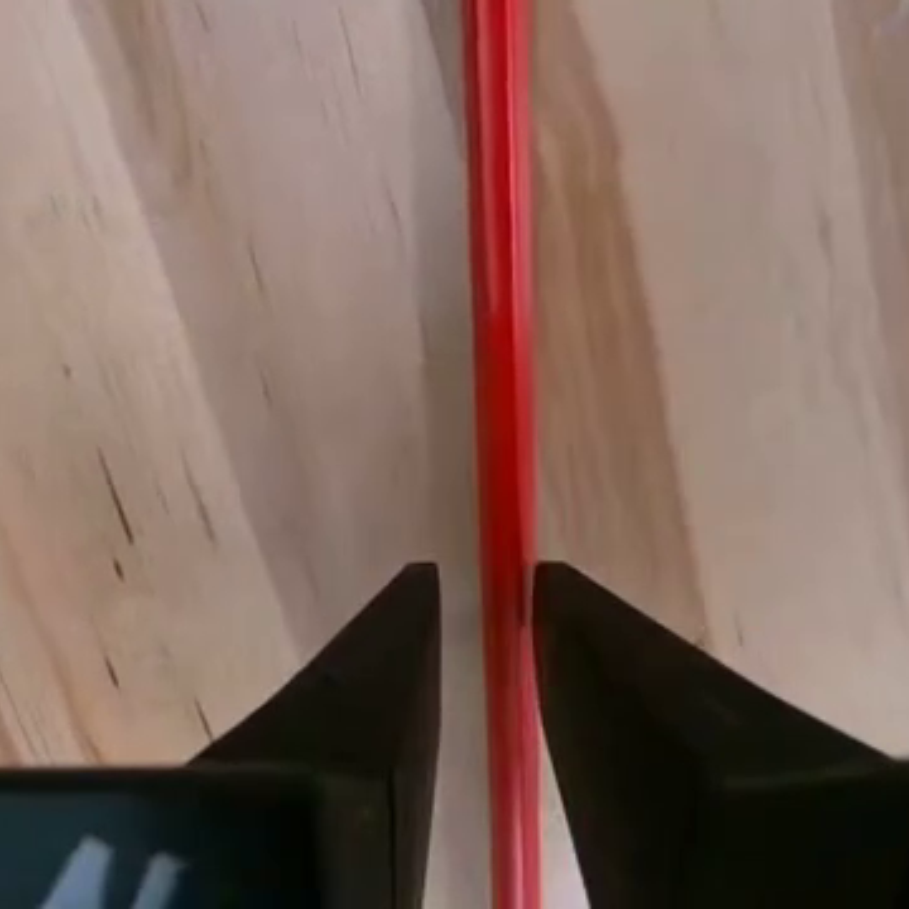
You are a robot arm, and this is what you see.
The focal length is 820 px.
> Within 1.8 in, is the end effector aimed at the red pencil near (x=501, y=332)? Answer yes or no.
yes
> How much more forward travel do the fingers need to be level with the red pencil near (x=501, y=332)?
approx. 0.8 cm
